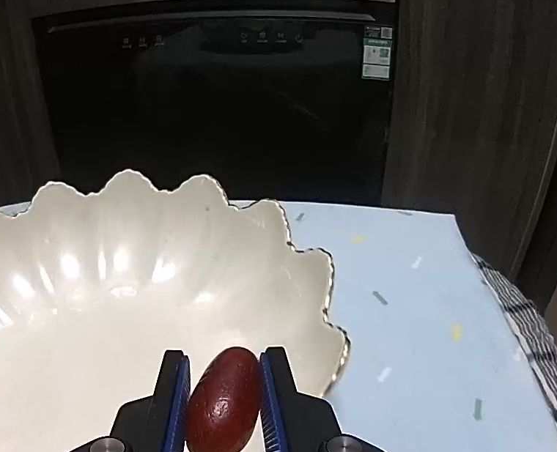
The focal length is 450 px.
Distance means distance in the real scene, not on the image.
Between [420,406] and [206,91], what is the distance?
58.9cm

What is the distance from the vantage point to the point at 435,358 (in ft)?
0.904

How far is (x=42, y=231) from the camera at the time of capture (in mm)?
312

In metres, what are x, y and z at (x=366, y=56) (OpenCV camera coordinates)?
(0.139, -0.258, 0.651)

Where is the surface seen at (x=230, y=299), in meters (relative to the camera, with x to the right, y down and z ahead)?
(-0.032, 0.050, 0.302)

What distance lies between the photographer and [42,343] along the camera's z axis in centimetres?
27.0

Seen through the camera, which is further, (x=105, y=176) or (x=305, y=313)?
(x=105, y=176)

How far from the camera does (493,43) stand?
620 mm

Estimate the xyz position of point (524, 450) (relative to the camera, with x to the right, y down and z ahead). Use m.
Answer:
(0.147, 0.125, 0.210)

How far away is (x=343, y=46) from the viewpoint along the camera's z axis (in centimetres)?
64.6

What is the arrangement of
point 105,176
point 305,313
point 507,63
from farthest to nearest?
point 105,176, point 507,63, point 305,313

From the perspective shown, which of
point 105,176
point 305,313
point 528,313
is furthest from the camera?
point 105,176

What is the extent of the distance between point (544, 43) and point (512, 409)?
62.9 centimetres

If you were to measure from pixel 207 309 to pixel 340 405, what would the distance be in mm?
112

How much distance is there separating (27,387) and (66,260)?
0.110 meters

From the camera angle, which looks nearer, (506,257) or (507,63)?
(507,63)

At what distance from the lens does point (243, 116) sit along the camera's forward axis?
2.353ft

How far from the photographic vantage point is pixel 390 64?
2.149ft

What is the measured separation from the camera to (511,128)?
27.40 inches

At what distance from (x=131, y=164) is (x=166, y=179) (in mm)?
70

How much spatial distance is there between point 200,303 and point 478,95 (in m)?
0.596

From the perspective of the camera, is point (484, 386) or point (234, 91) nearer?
point (484, 386)

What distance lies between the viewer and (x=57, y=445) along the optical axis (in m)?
0.206
